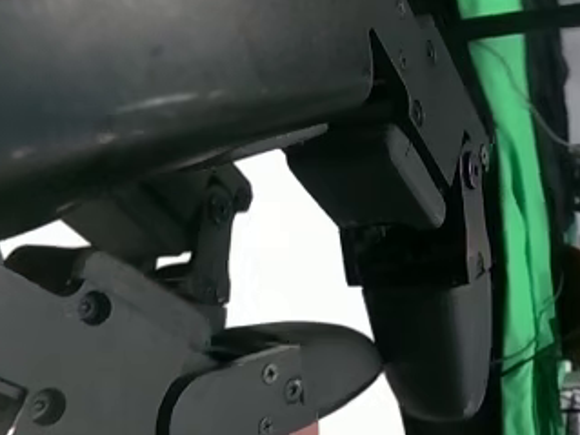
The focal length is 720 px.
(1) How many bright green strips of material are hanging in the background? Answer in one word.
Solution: One
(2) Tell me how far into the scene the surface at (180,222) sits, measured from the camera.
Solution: The depth is 14.2 centimeters.
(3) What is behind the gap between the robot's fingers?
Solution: A plain, bright white area
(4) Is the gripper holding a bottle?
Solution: No, there is no bottle in the gripper.
